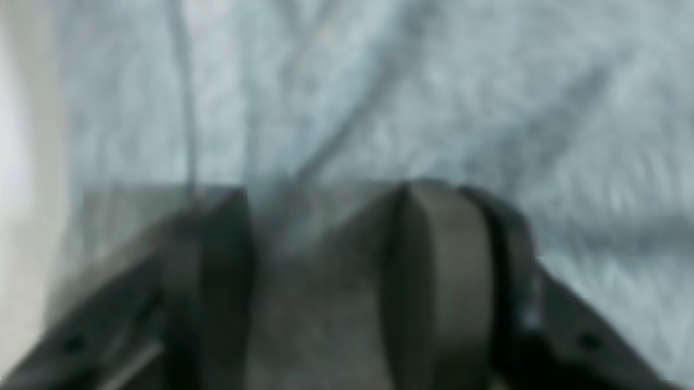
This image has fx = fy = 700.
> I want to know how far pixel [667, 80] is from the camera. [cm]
~12.6 centimeters
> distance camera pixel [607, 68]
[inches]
~4.9 inches
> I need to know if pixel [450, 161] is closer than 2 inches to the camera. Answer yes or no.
no
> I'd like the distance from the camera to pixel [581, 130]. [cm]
~12.3 centimeters
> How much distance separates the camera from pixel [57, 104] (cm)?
~12.8 centimeters
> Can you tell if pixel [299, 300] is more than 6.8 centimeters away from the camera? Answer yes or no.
yes
